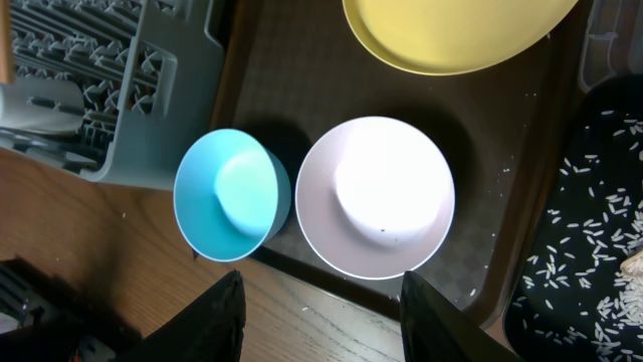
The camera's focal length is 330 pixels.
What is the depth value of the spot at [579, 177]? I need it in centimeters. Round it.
23 cm.

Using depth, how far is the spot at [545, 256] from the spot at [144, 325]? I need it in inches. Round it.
17 in.

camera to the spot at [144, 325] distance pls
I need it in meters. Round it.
0.39 m.

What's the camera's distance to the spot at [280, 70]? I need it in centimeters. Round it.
33 cm.

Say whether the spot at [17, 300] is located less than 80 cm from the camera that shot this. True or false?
True.

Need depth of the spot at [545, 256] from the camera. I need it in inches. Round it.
9 in.

